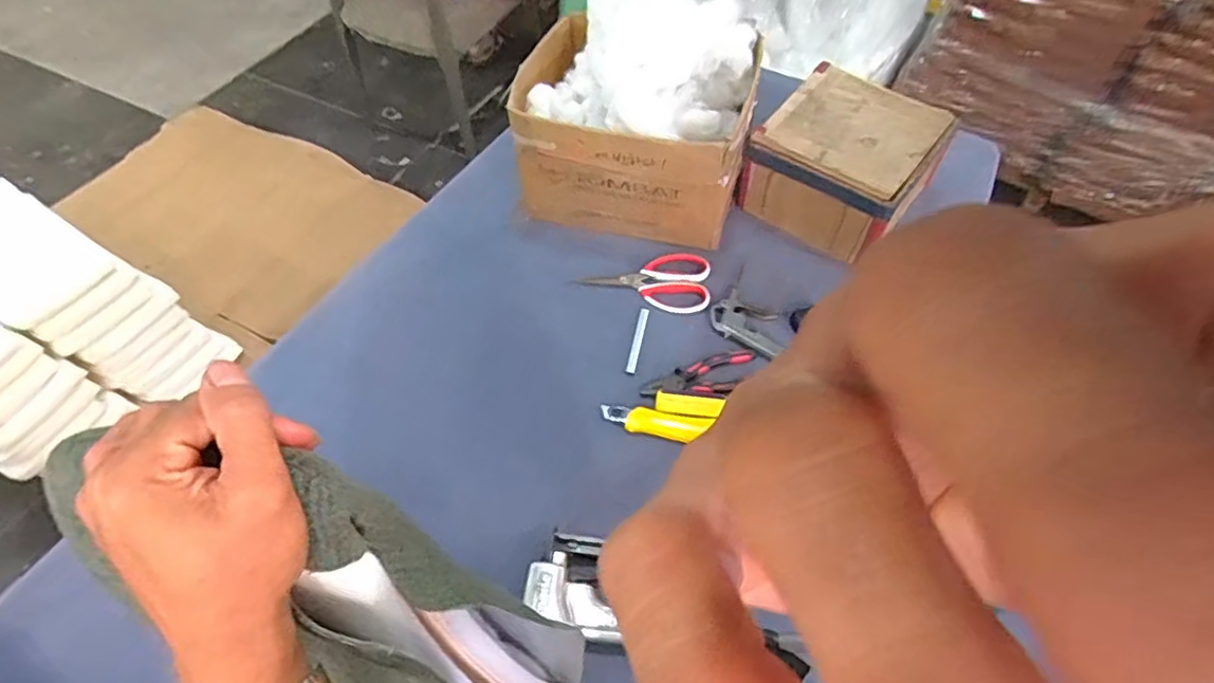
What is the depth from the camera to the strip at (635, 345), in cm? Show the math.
Opposite edges: (645, 307), (629, 374)
Actual span across the view ≈ 8.9 cm
Span in the image = sqrt((645 - 629)^2 + (374 - 307)^2) = 69 px
Focal length ≈ 650 px
Distance = focal length * actual span / span in the image = 650 * 8.9 / 69 = 83.8 cm
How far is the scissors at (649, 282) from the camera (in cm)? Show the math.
Opposite edges: (575, 283), (704, 283)
Actual span across the view ≈ 17.6 cm
Span in the image = 704 - 575 = 129 px
Distance = focal length * actual span / span in the image = 650 * 17.6 / 129 = 88.7 cm
